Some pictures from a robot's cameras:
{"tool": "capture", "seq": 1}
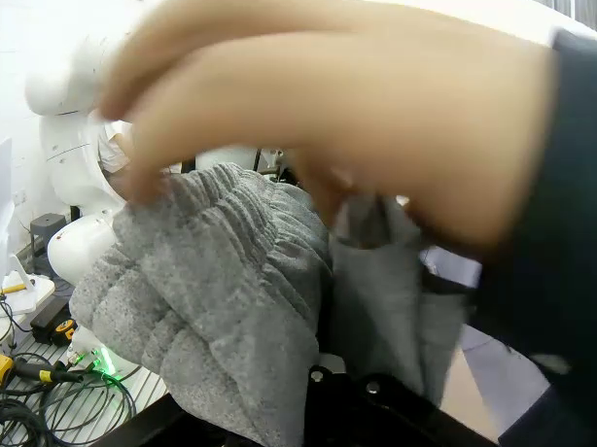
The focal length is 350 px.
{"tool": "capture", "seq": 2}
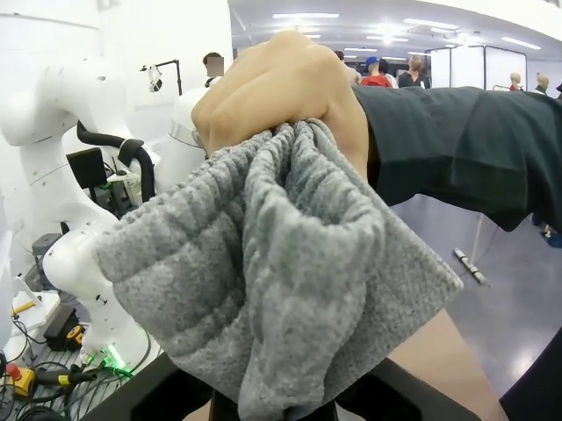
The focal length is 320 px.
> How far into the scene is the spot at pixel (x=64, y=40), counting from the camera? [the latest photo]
Looks like 259 cm.
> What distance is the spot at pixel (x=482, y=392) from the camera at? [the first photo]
That's 162 cm.
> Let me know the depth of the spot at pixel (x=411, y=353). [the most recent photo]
Roughly 56 cm from the viewpoint.
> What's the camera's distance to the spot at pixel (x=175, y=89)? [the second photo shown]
Close to 233 cm.
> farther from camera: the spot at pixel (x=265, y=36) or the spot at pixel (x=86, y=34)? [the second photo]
The spot at pixel (x=265, y=36) sits farther back.
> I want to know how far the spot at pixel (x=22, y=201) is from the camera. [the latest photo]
Close to 226 cm.
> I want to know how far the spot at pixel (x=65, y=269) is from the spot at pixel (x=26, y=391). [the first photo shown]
I get 36 cm.
